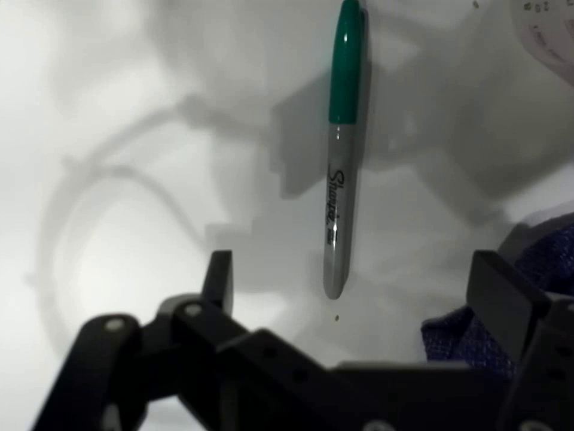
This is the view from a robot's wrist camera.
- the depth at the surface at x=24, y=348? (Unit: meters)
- Around 0.224 m.
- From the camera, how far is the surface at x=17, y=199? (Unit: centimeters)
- I'd estimate 20.3 cm.
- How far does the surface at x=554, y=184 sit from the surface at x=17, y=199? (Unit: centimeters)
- Approximately 25.6 cm.
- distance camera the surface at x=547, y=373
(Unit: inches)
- It's 3.4 in away.
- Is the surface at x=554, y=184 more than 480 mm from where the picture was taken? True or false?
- false
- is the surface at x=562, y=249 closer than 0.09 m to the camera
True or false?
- false
